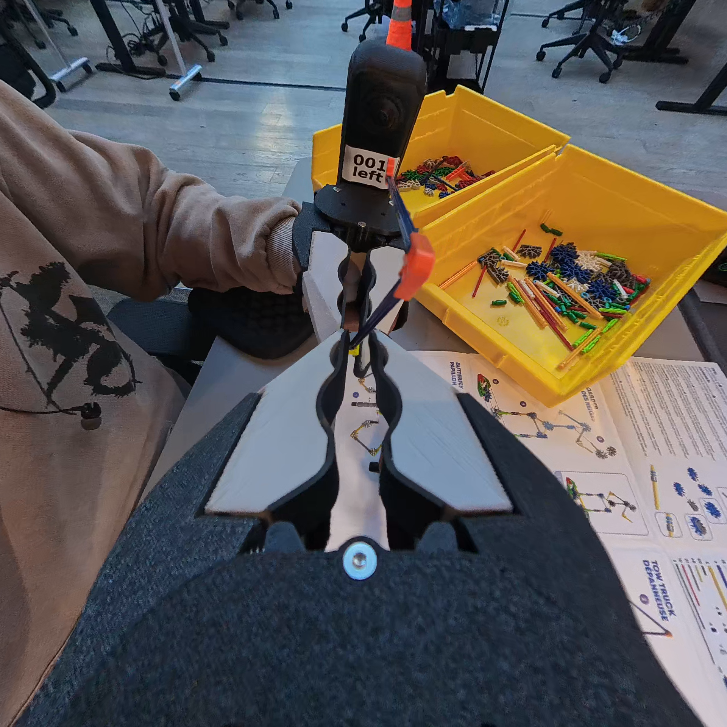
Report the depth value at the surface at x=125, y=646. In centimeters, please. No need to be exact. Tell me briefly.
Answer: The range from the camera to the surface at x=125, y=646 is 4 centimeters.
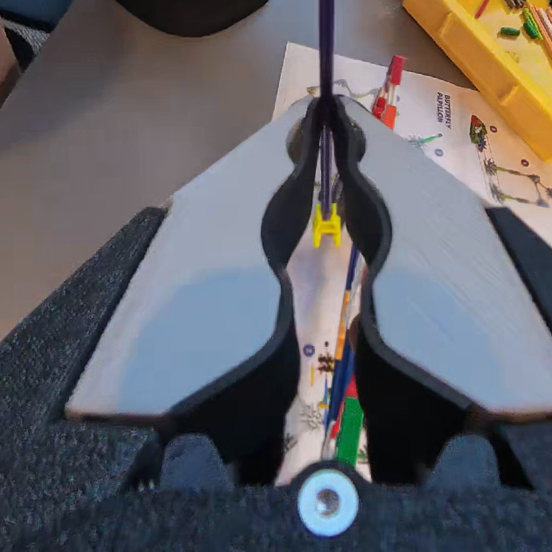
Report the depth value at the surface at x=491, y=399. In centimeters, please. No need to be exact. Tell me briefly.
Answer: The range from the camera to the surface at x=491, y=399 is 7 centimeters.
